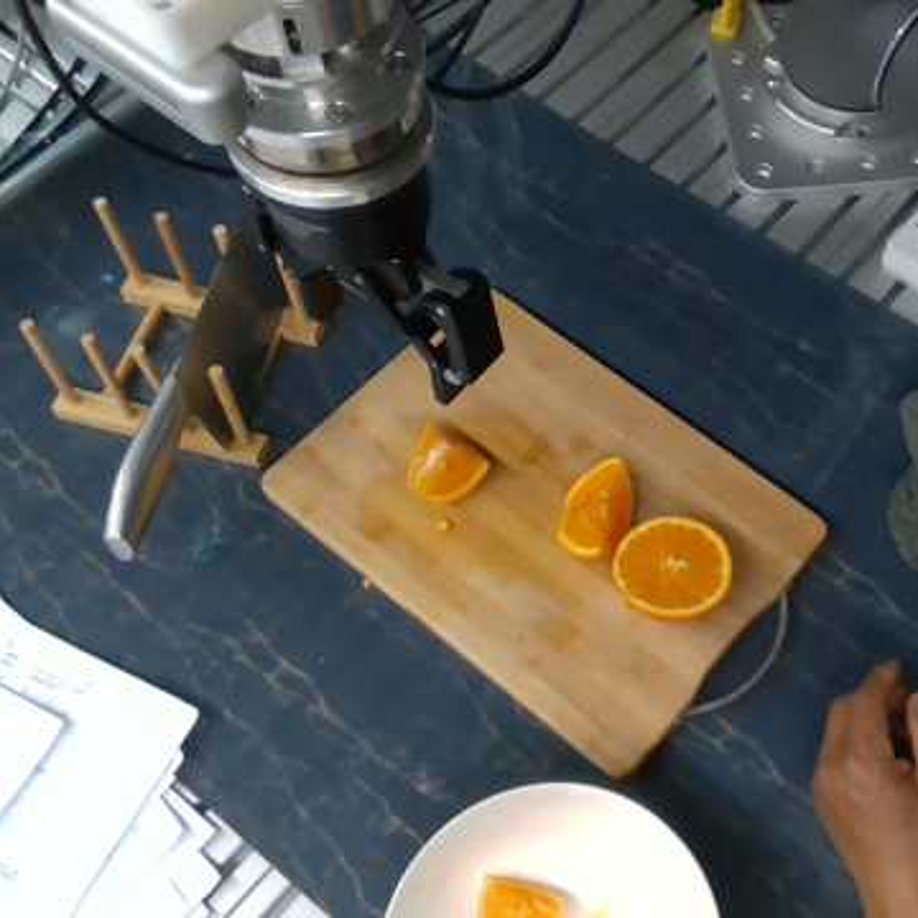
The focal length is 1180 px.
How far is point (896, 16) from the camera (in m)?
0.899
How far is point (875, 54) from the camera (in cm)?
91.3
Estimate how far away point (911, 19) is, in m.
0.893
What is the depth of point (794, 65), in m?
0.992
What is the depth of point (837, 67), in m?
0.951
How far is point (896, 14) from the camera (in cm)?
89.9
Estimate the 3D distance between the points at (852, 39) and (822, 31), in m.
0.030
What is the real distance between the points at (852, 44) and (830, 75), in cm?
4.4
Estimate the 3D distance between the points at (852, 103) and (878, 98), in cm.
5.0
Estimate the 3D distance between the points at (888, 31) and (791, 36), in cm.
10.6
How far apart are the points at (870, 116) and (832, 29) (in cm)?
9.4
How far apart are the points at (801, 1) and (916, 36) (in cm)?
10.6
